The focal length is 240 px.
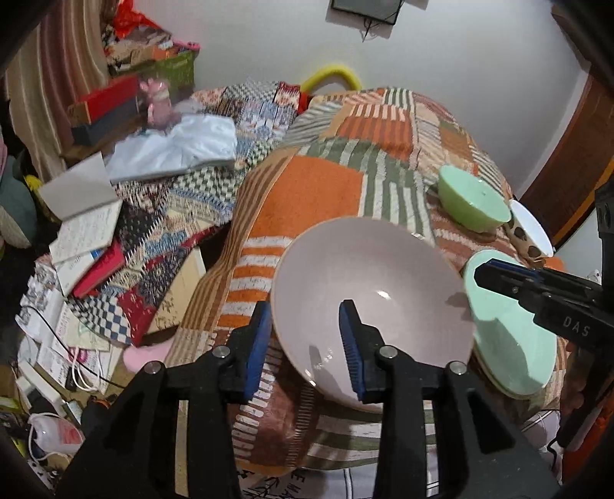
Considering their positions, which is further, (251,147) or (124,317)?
(251,147)

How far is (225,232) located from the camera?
1.309 ft

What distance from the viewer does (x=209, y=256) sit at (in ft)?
1.240

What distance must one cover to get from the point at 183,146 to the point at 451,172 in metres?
0.612

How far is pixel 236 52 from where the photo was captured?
1110mm

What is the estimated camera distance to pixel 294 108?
0.849 meters

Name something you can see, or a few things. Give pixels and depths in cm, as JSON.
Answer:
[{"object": "pink bowl", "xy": [368, 295], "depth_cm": 18.5}, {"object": "quilt", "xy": [307, 192], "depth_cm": 29.2}]

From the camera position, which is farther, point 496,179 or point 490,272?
point 496,179

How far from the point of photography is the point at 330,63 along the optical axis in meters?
1.176

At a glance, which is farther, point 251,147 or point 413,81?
point 413,81

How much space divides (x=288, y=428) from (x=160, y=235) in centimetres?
46.5

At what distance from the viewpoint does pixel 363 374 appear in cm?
6.7

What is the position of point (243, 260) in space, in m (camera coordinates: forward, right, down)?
(0.220, -0.061, 0.012)

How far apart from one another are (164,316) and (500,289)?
1.332 ft

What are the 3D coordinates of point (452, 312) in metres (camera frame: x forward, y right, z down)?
(0.156, 0.114, 0.051)

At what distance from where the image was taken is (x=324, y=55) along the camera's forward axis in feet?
3.706

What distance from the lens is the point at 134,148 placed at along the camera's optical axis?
1.661 feet

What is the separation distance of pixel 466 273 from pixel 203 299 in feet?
0.941
